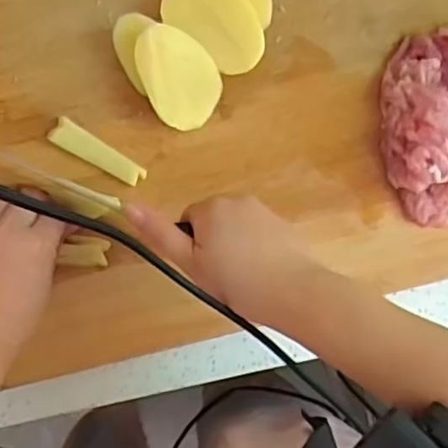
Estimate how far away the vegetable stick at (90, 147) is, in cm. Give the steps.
Edges: (54, 127), (137, 182)
True span ≈ 8.1 cm
Apparent span = √((137 − 54)² + (182 − 127)²) = 100 px
Focal length ≈ 620 px
Depth = focal length × true span ÷ apparent span = 620 × 8.1 ÷ 100 = 50.2 cm
